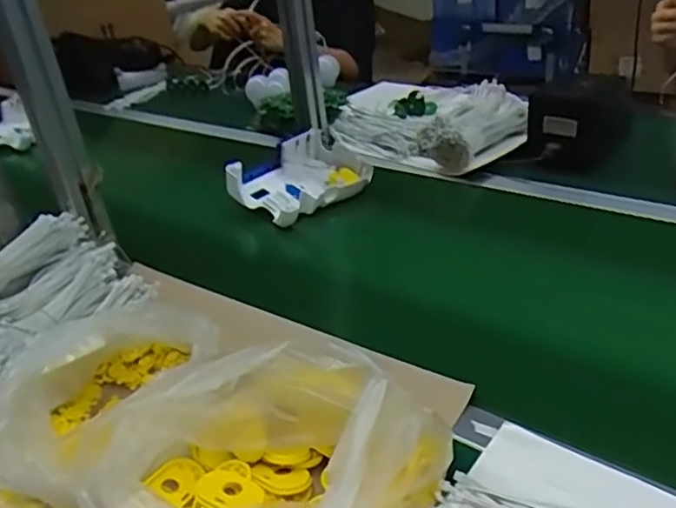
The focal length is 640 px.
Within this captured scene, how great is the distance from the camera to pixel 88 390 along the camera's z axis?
60.9cm

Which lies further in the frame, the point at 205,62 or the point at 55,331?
the point at 205,62

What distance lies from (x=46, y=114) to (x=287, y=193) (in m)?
0.321

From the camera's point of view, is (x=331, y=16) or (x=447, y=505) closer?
(x=447, y=505)

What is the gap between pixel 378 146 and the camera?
3.548ft

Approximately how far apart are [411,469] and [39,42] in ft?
2.092

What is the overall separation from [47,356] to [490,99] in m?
0.845

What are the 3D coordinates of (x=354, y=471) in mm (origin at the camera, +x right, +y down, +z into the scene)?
(11, 137, 406)

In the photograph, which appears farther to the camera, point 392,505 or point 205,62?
point 205,62

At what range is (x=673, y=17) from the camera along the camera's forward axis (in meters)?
1.073

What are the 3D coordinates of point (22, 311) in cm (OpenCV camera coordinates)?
(-35.1, 6.4, 71.6)

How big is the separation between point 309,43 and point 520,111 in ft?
1.179

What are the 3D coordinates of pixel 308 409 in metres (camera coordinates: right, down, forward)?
(-0.023, 0.120, 0.499)

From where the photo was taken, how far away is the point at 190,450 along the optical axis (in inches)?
20.46

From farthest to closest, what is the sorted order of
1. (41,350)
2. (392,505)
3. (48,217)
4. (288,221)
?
(288,221) → (48,217) → (41,350) → (392,505)

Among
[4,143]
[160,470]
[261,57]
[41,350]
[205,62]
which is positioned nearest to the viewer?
[160,470]

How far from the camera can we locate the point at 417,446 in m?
0.447

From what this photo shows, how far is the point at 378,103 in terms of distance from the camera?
131.4 centimetres

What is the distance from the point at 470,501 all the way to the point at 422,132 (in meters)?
0.701

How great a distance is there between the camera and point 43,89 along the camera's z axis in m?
0.748

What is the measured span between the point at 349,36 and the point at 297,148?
82.9 centimetres

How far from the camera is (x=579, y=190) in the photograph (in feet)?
3.096

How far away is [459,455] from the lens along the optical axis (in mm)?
506
